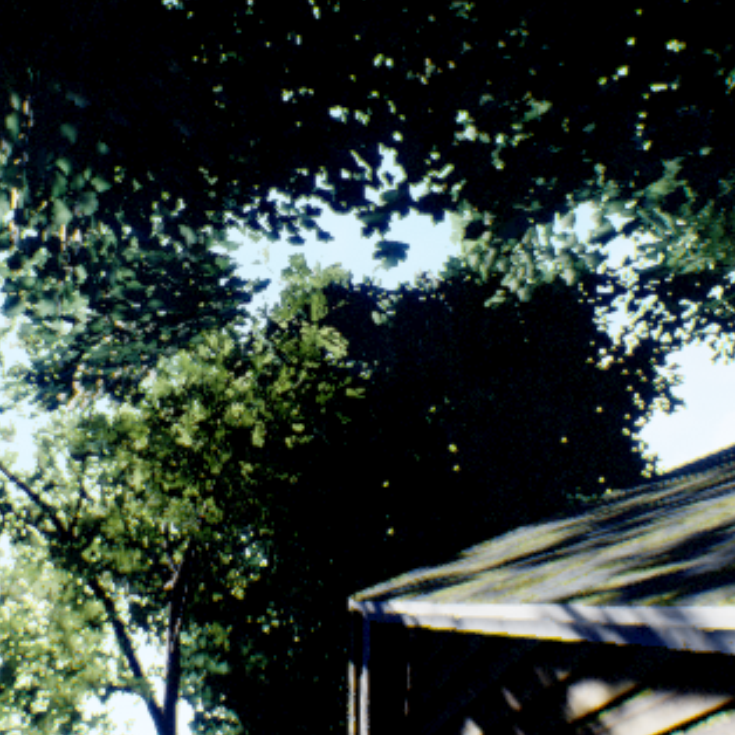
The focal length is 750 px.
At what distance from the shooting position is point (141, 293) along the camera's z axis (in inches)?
447

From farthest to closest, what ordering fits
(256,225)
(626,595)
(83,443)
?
(83,443) > (256,225) > (626,595)

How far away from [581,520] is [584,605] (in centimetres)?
322

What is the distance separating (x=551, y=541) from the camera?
6.18 meters

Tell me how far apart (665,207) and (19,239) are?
215 inches

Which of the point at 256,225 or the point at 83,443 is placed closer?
the point at 256,225

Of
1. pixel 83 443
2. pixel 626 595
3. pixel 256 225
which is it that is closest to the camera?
pixel 626 595

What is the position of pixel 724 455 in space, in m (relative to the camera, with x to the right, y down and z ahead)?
(3.40, 0.78, 8.14)

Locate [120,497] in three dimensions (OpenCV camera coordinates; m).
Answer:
(-7.84, 3.94, 22.96)

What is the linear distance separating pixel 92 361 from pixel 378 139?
5.70 metres

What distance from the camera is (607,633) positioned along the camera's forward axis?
3802 mm

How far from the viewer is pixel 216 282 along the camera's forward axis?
1436 cm

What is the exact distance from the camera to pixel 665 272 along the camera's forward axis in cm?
3361

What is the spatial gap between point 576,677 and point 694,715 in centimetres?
97

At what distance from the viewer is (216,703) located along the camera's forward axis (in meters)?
38.0

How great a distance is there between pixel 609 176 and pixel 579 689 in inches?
144

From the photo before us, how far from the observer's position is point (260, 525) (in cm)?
3116

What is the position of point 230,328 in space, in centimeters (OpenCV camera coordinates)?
(-539, -160, 2800)

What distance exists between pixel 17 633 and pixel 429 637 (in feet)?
62.6

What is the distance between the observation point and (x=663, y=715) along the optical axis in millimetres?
4528

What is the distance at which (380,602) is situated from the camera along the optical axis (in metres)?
6.28
